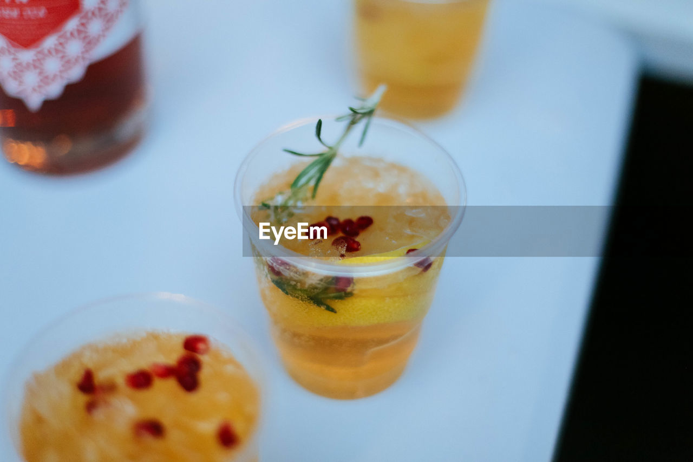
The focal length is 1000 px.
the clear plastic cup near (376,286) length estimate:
9.8 centimetres
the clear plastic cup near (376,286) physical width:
6.7 centimetres
